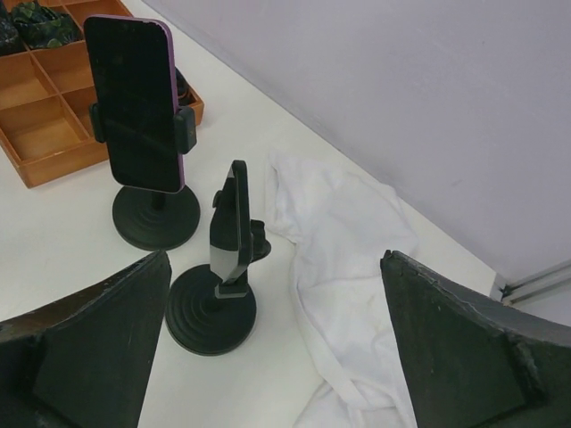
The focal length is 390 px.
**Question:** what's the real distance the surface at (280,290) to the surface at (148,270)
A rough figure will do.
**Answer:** 41 centimetres

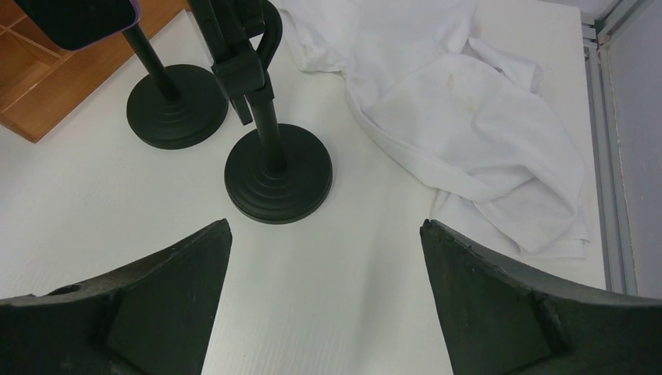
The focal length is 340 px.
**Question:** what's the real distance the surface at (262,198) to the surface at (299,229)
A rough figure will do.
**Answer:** 5 centimetres

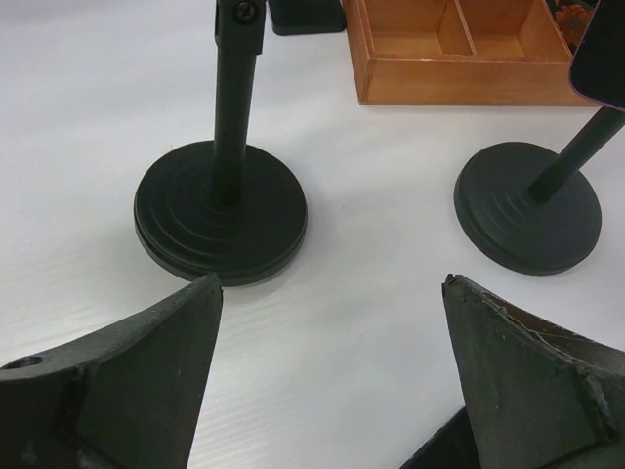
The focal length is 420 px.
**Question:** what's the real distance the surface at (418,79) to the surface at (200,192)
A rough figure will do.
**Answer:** 20 centimetres

